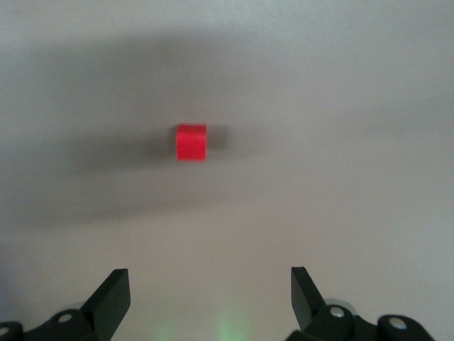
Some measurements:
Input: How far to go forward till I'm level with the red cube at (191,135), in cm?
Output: Approx. 17.4 centimeters.
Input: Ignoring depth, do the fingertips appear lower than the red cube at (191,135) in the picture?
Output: Yes.
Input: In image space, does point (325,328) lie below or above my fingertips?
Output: Below.
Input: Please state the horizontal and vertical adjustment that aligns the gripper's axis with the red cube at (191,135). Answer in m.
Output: 0.031 meters left, 0.083 meters up.
